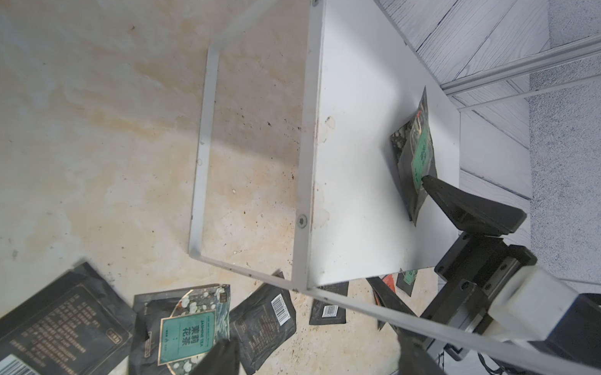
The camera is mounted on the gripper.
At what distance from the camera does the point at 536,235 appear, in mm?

641 millimetres

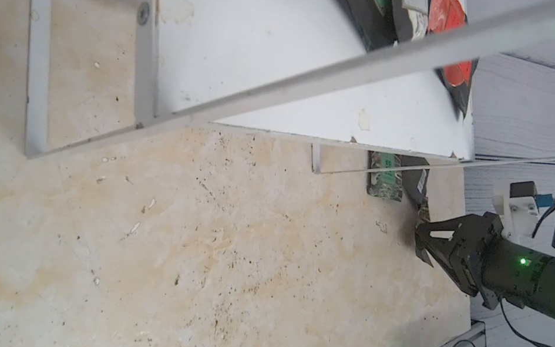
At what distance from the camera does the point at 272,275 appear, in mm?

393 millimetres

